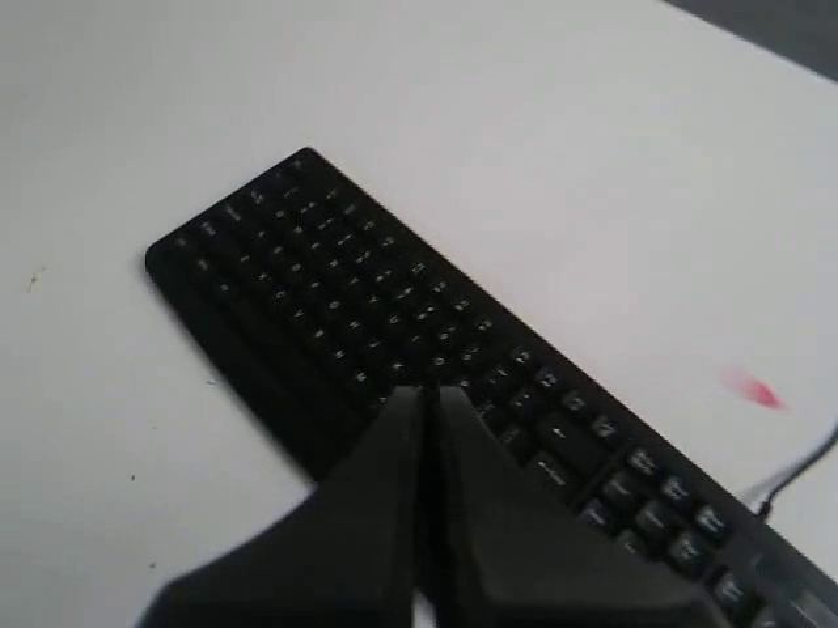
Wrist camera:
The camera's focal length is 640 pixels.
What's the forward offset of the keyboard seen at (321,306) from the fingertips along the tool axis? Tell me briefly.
Roughly 25.4 centimeters ahead of the tips.
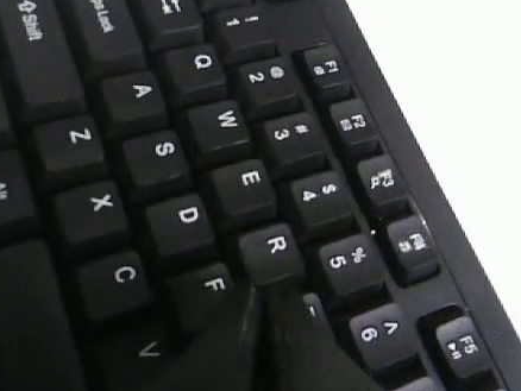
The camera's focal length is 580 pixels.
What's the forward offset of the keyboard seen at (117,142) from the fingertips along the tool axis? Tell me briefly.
Roughly 4.5 centimeters ahead of the tips.
